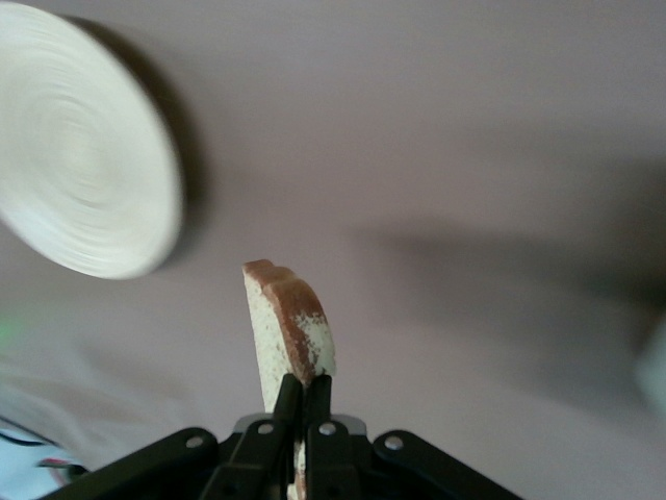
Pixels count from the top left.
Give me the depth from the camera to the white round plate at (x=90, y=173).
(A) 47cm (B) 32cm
A
